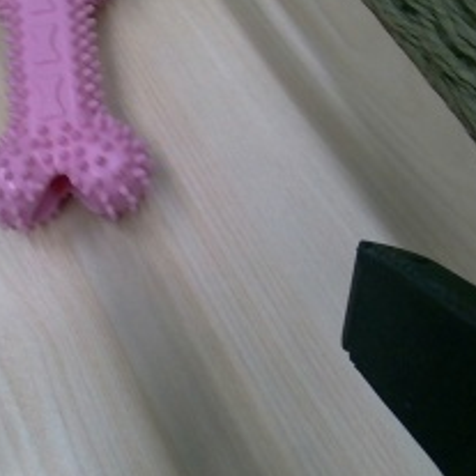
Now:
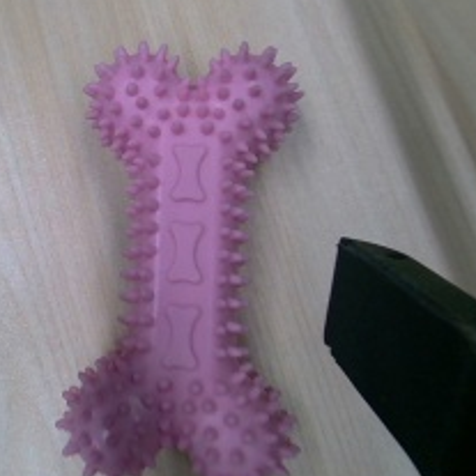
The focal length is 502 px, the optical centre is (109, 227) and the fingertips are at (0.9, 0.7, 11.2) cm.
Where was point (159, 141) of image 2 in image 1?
out of view
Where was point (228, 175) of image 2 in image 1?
out of view
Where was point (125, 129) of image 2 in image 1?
out of view
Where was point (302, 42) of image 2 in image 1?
out of view
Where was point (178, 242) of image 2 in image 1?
[38, 38]
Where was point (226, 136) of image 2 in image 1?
out of view
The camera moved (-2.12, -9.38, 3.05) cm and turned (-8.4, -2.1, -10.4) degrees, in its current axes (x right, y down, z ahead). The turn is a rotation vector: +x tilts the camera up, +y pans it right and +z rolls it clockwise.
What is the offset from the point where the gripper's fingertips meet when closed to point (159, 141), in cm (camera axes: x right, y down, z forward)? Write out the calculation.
In image 1: out of view, so can't triangulate
Estimated depth: about 13.2 cm
Right of the camera = (x - centre x) * depth / focal length = (159 - 109) * 13.2 / 502 = 1.3 cm
Down from the camera = (y - centre y) * depth / focal length = (141 - 227) * 13.2 / 502 = -2.3 cm
From the fingertips = (right, down, depth) - fingertips = (1.3, -2.3, 13.2) - (0.9, 0.7, 11.2) = (0.4, -3.0, 2.0) cm
If I closed now, would that point be between the fingertips? no
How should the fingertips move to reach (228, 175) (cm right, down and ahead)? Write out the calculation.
In image 1: out of view, so can't triangulate
Estimated depth: about 13.1 cm
Right of the camera = (x - centre x) * depth / focal length = (228 - 109) * 13.1 / 502 = 3.1 cm
Down from the camera = (y - centre y) * depth / focal length = (175 - 227) * 13.1 / 502 = -1.4 cm
From the fingertips = (right, down, depth) - fingertips = (3.1, -1.4, 13.1) - (0.9, 0.7, 11.2) = (2.2, -2.1, 1.9) cm
If I closed now, would that point be between the fingertips? no
